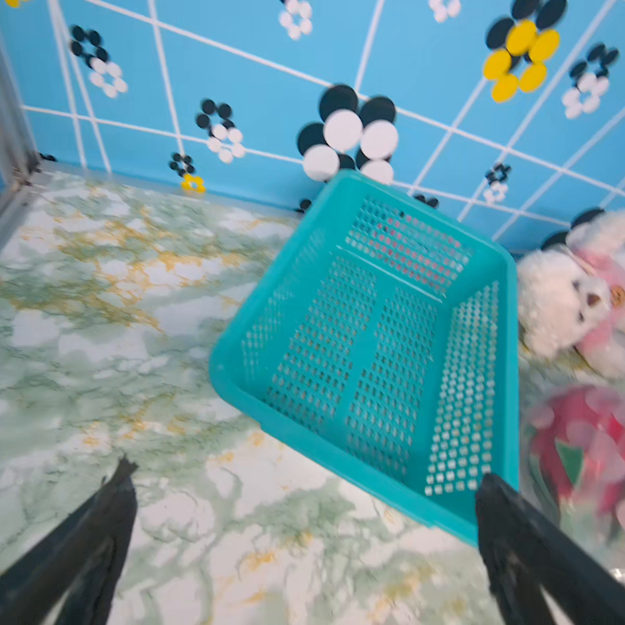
(1) How much more forward travel do the fingers need to be level with the teal perforated basket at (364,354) (centimeters)? A rough figure will do.
Solution: 30 cm
(2) For the next grasp on the teal perforated basket, shift left or shift right?
Solution: Right
